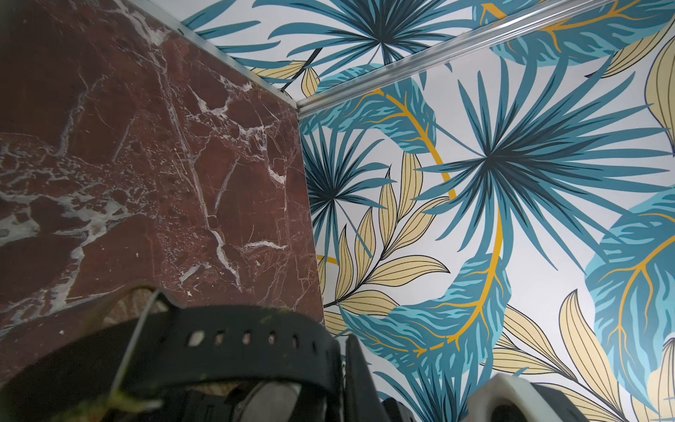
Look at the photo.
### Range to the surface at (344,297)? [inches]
Maybe 28.0 in.

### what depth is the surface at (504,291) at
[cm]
The surface at (504,291) sits about 54.2 cm away.

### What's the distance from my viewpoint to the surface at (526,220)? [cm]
52.2 cm from the camera.

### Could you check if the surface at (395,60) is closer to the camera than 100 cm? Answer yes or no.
yes

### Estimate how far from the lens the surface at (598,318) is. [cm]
The depth is 47.7 cm.

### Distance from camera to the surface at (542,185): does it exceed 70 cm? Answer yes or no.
no

